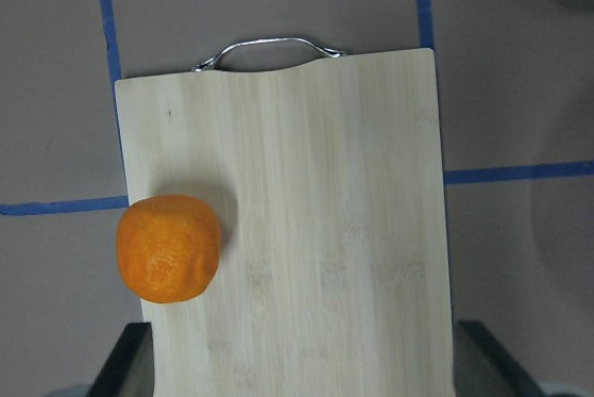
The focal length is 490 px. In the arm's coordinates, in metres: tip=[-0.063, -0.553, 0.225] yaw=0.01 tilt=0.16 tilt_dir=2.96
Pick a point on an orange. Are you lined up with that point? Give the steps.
Orange: at (167, 232)
Going straight down, the gripper lands at: (324, 209)
Offset right in the picture ≈ -0.100 m
Offset up in the picture ≈ -0.004 m
Picture right, in the arm's axes = (cos(yaw), sin(yaw)) = (cos(0.01), sin(0.01)) = (1.000, 0.010)
Picture up, in the arm's axes = (-sin(yaw), cos(yaw)) = (-0.010, 1.000)
Move = offset right × picture right + offset up × picture up = -0.100 × (1.000, 0.010) + (-0.004) × (-0.010, 1.000) = (-0.100, -0.005) m
Target = tip + move = (-0.063, -0.553) + (-0.100, -0.005) = (-0.163, -0.558) m
Length of the move = √((-0.100)² + (-0.005)²) = 0.100 m
Lined up (within 0.02 m)? 0.100 ≥ 0.02, so no
